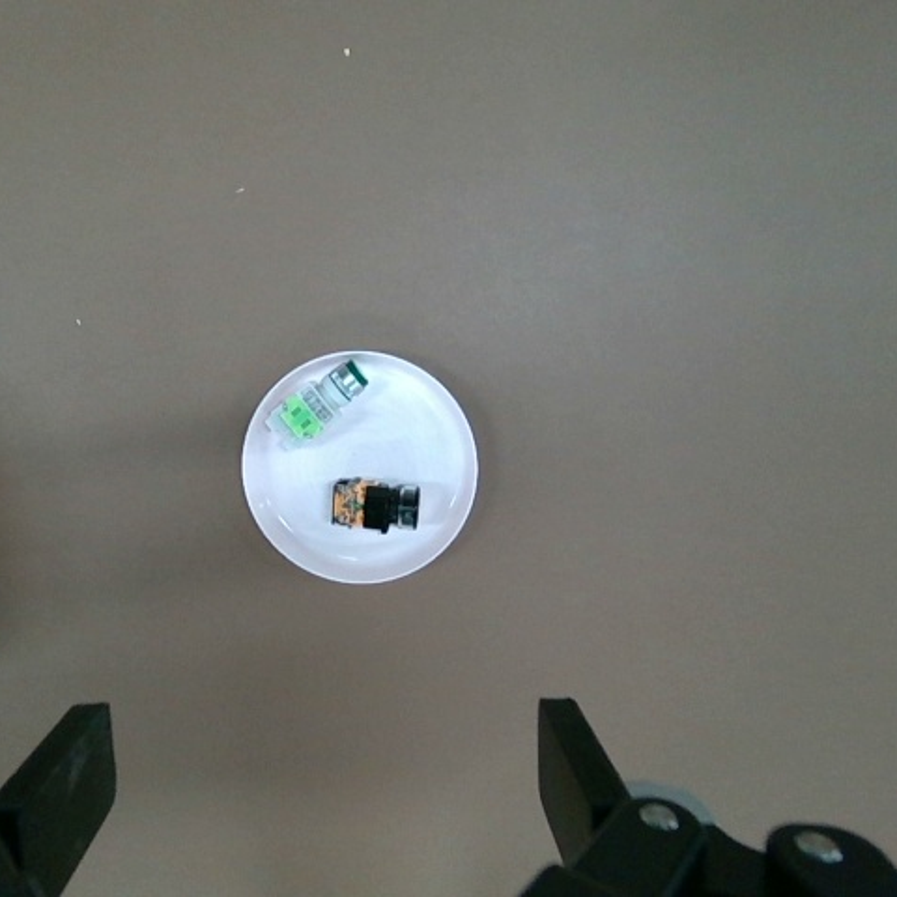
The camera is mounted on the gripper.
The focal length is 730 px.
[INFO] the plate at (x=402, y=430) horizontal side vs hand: right
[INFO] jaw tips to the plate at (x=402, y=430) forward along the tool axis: 41 cm
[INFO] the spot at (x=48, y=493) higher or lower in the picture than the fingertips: higher
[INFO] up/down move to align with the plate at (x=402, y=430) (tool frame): up 3 cm
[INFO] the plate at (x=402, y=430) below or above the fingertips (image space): above
